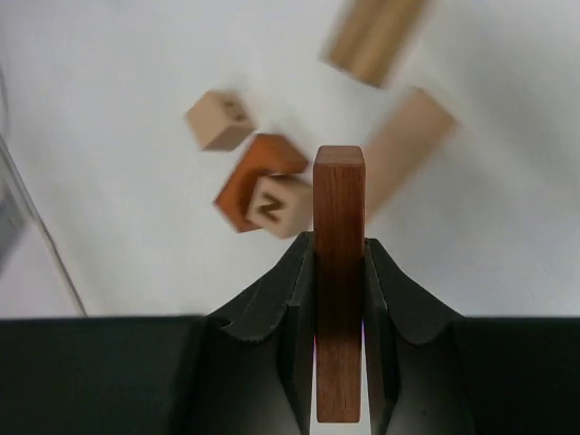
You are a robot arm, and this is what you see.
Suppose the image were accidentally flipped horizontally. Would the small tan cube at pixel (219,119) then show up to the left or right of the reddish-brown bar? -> right
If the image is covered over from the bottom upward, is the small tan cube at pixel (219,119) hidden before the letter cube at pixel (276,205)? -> no
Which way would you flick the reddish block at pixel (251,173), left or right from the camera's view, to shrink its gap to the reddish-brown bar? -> right
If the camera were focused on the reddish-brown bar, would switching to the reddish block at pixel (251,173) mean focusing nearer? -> no
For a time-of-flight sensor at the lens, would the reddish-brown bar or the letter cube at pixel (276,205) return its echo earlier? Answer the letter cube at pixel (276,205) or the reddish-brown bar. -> the reddish-brown bar
